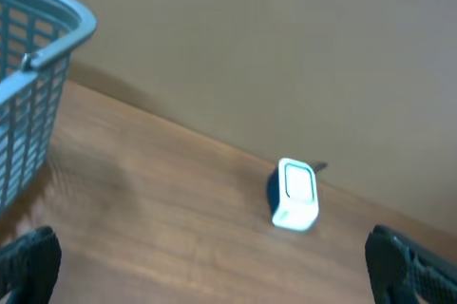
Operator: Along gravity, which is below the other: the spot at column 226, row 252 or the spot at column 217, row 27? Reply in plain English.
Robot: The one that's lower is the spot at column 226, row 252.
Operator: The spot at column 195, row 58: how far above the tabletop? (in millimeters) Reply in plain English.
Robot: Measured up from the tabletop, the spot at column 195, row 58 is at 179mm.
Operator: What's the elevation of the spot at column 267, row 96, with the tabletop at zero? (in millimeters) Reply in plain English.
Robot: Relative to the tabletop, the height of the spot at column 267, row 96 is 164mm.
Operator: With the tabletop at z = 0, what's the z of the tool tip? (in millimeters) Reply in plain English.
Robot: The tool tip's height over the tabletop is 375mm.
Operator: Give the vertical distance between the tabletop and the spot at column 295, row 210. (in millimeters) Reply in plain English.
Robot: Relative to the tabletop, the height of the spot at column 295, row 210 is 54mm.
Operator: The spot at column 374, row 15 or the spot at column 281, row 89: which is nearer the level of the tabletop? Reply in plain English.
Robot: The one that's lower is the spot at column 281, row 89.
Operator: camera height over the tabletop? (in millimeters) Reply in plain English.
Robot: The camera is 455mm above the tabletop.
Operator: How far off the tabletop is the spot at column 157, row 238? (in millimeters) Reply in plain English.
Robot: Measured up from the tabletop, the spot at column 157, row 238 is at 0mm.
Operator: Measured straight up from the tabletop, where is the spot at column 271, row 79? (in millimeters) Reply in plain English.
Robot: Relative to the tabletop, the height of the spot at column 271, row 79 is 204mm.
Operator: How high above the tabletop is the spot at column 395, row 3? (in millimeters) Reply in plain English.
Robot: Relative to the tabletop, the height of the spot at column 395, row 3 is 430mm.
